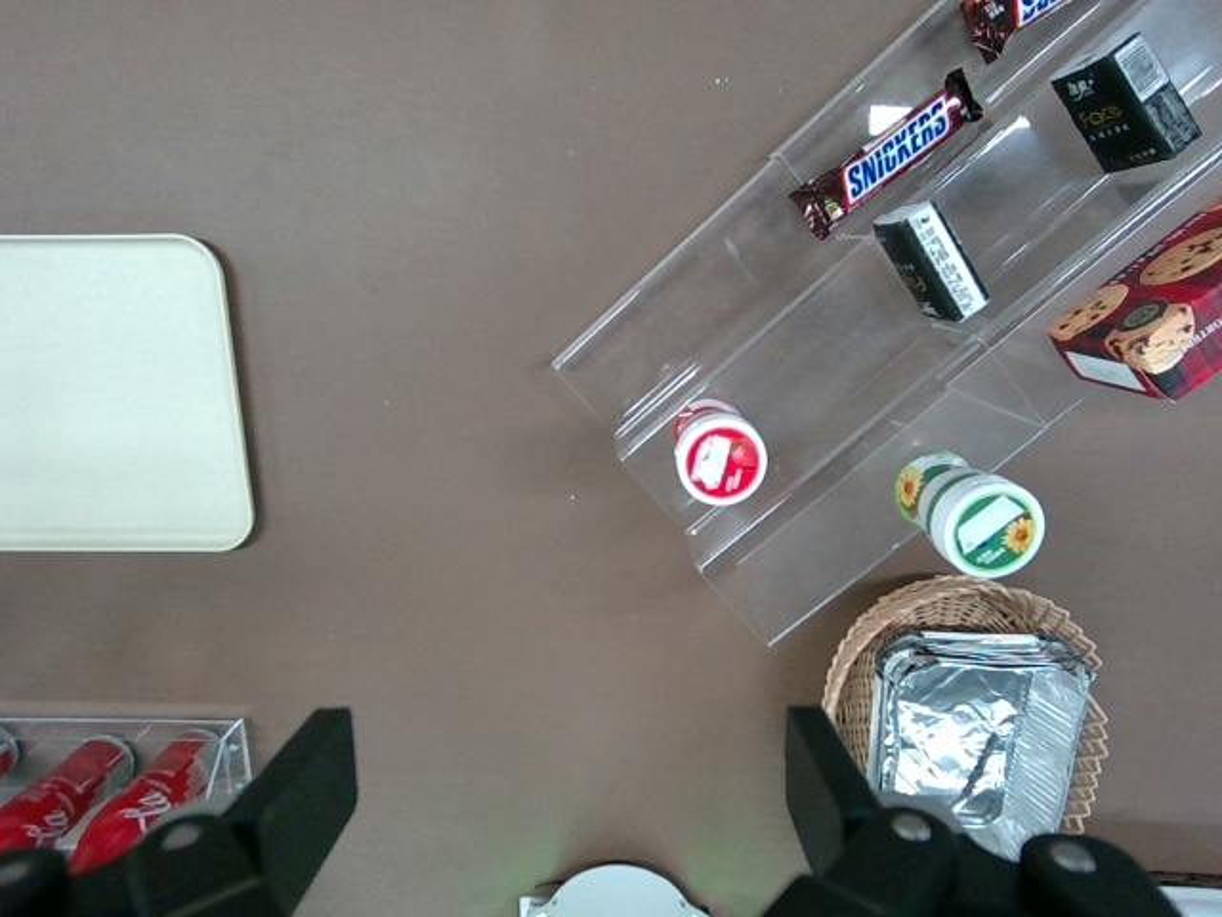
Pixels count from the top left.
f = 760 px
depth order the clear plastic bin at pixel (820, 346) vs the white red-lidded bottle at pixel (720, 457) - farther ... The clear plastic bin.
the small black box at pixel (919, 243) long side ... 0.074m.
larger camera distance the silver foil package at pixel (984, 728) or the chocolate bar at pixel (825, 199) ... The silver foil package.
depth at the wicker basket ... 0.638m.
